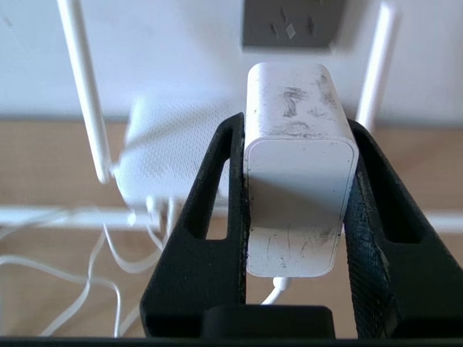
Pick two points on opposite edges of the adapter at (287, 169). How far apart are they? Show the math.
True size ~ 2.9 cm
Opposite edges: (244, 169), (355, 171)
Size in the image = sqrt((355 - 244)**2 + (171 - 169)**2) = 111 px
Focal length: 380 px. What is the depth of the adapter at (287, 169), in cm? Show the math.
Distance from the camera = focal length * true size / size in the image = 380 * 2.9 / 111 = 9.9 cm
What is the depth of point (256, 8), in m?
0.314
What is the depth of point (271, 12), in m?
0.318
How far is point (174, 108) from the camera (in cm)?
37.8
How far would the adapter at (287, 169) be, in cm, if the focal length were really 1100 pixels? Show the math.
Distance from the camera = focal length * true size / size in the image = 1100 * 2.9 / 111 = 28.7 cm
